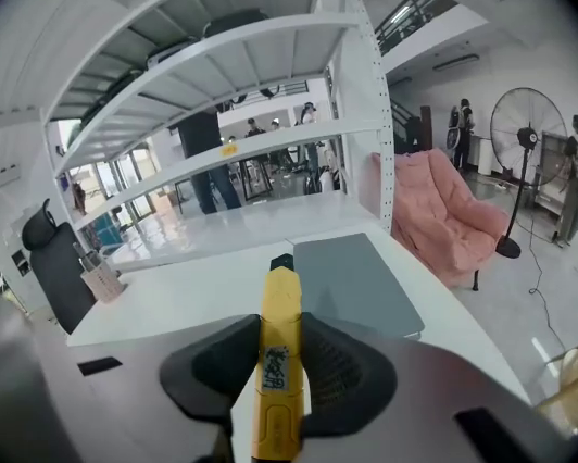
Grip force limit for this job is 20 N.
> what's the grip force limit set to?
20 N
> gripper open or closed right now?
It's closed on the object between its fingers.
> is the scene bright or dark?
Bright
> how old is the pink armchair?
Can't tell from a photo
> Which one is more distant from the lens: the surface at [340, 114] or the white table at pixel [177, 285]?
The surface at [340, 114].
